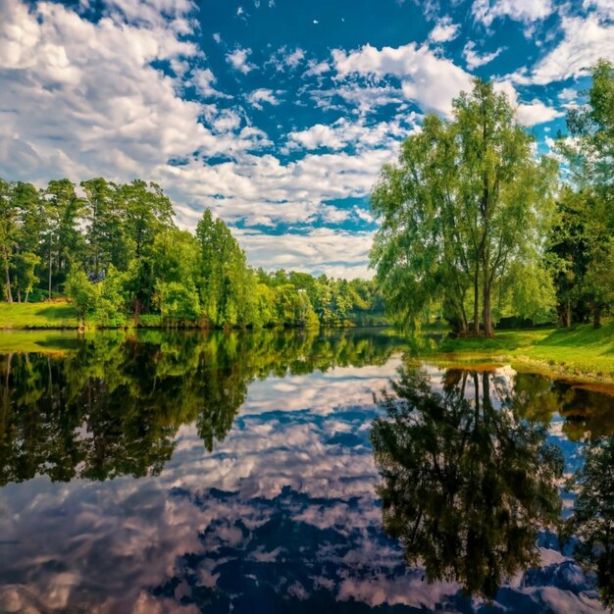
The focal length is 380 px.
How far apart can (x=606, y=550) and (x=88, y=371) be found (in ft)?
69.2

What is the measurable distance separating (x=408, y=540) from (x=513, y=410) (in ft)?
26.9

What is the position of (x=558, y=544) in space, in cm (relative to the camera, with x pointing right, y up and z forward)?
(357, -338, 540)

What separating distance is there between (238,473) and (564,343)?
30.8 meters

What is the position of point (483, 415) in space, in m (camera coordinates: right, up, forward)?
(5.24, -3.23, 11.32)

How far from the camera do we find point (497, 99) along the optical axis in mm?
29359

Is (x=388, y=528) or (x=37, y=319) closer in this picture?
(x=388, y=528)

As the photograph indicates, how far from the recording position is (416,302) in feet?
102

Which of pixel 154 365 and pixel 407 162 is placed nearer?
pixel 154 365

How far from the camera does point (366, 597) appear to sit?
443cm

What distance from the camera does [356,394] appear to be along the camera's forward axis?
15.6 meters

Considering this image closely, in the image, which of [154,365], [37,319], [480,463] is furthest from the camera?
[37,319]

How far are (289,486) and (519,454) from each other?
508 centimetres

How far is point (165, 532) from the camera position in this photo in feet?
18.8

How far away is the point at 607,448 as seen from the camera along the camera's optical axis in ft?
28.8

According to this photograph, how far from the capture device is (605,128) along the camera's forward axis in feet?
75.9

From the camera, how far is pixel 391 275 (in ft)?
103

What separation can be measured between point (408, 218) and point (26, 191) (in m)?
79.4

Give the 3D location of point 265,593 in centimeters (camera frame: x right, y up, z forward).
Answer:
(-49, -338, 448)

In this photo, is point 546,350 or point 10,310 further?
point 10,310

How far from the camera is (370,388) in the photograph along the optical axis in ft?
54.6

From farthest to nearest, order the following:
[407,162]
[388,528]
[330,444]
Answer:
[407,162] > [330,444] > [388,528]

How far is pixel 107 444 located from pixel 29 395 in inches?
286
